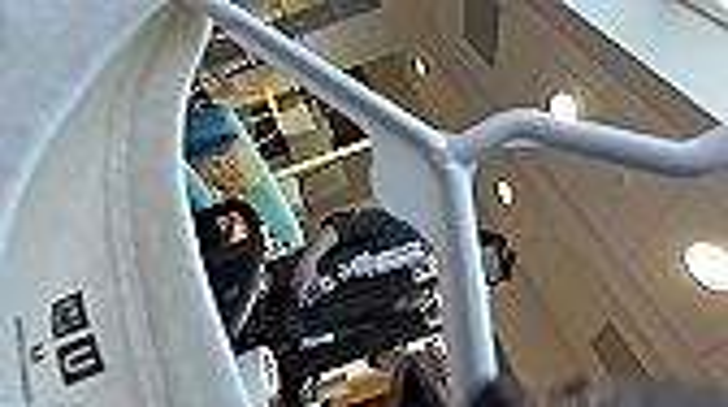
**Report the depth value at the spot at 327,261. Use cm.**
It's about 122.9 cm away.

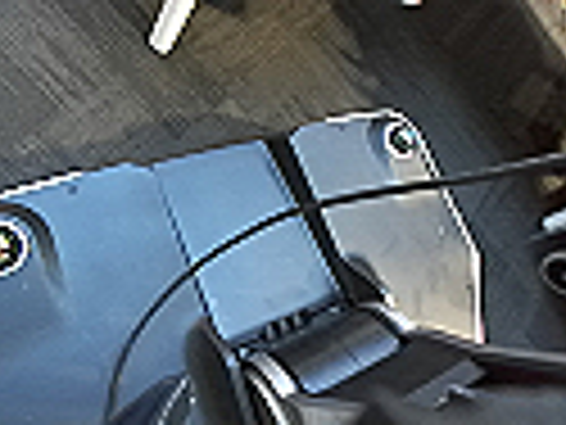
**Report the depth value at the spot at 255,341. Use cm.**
It's about 47.0 cm away.

